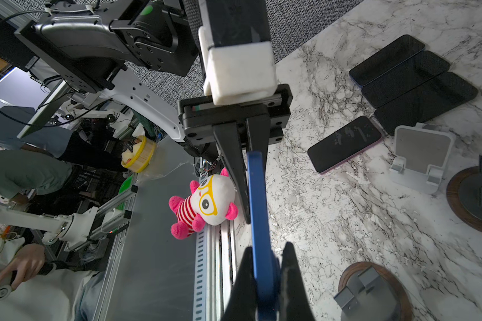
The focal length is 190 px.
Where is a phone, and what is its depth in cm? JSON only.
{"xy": [358, 136], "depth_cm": 40.5}
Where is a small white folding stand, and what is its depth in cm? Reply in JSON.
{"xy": [425, 144], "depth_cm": 27.3}
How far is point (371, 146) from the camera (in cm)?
38.8
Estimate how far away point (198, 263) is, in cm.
48.8
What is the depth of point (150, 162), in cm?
90.4
